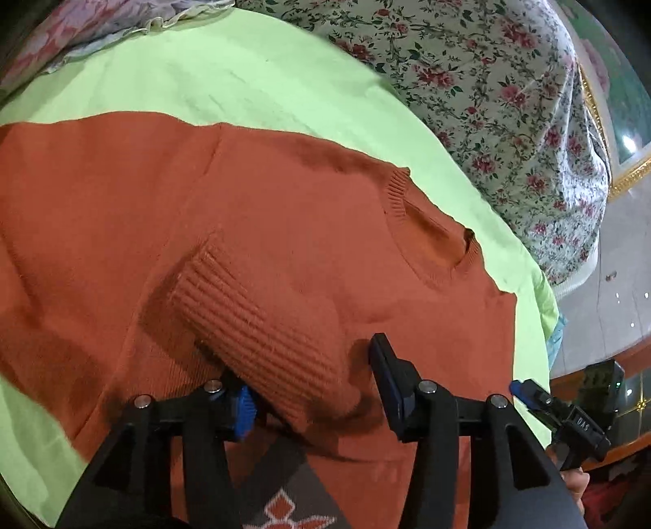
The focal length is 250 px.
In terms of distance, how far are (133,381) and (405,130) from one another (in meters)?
0.343

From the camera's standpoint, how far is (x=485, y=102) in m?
0.230

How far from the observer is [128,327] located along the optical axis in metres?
0.083

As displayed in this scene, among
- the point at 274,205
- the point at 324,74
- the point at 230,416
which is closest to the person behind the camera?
the point at 230,416

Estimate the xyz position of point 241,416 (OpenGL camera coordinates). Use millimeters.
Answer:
(-27, -48, -69)

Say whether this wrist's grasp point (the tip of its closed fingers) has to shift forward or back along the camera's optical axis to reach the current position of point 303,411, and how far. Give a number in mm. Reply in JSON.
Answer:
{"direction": "back", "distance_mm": 33}

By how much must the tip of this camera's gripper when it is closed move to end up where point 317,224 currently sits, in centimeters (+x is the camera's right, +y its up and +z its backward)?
(-0.3, 6.5, -2.7)

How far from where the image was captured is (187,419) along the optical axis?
2.29 inches

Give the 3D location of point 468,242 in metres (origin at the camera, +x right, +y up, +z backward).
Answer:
(0.190, 0.038, -0.286)

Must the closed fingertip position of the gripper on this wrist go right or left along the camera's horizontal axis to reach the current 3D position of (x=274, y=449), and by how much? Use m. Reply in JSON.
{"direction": "left", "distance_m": 0.025}

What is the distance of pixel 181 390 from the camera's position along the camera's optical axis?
89 millimetres

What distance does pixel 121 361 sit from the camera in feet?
0.250

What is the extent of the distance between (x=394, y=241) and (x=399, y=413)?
6.33 inches

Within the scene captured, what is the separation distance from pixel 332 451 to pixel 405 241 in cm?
18.2

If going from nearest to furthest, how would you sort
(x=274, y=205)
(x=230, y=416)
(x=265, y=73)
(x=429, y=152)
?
(x=230, y=416) < (x=274, y=205) < (x=265, y=73) < (x=429, y=152)

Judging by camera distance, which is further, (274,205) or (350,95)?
(350,95)

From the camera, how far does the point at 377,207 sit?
204 millimetres

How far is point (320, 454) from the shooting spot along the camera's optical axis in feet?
0.378

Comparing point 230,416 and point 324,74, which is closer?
point 230,416

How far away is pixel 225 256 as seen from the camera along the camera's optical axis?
88 millimetres

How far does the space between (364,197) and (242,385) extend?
165 millimetres

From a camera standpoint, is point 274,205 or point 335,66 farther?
point 335,66

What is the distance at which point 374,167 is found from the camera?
8.02 inches

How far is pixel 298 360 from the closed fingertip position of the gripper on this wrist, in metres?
0.040

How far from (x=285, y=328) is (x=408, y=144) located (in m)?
0.272

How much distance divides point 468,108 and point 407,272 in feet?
0.867

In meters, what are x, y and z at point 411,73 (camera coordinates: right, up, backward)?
(0.117, 0.259, -0.236)
